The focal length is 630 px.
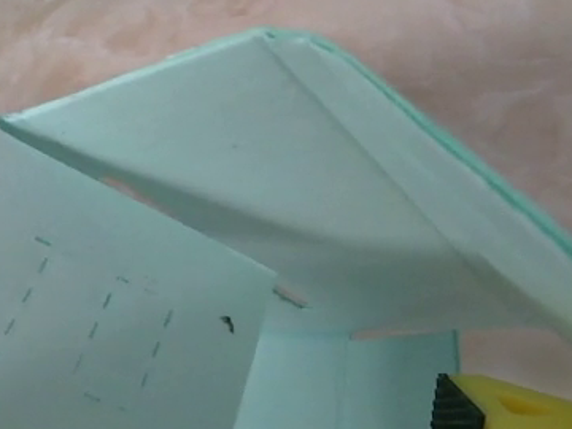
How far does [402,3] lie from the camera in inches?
10.09

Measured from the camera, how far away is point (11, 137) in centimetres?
8.1

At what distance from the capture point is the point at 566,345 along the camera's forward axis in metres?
0.193

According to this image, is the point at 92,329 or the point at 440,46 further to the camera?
the point at 440,46

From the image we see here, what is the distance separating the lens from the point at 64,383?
0.252 ft

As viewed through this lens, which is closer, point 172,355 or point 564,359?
point 172,355

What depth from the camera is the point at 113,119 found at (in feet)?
0.278

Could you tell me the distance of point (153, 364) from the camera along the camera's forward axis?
8.7 cm

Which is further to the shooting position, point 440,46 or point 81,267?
point 440,46

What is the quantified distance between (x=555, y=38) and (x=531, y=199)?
6.2cm

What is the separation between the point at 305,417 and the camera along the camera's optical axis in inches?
8.35

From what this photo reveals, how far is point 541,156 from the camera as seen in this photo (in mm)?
214

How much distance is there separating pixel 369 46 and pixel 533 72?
6.6 cm

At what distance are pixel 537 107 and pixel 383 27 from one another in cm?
7.2

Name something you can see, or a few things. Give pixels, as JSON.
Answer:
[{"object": "raised panel", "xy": [388, 181]}]

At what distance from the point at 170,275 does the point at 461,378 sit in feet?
0.142

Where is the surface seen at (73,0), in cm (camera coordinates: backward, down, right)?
(-35.0, -12.4, -12.3)

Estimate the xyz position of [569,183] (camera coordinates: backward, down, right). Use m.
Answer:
(-0.207, -0.010, 0.093)
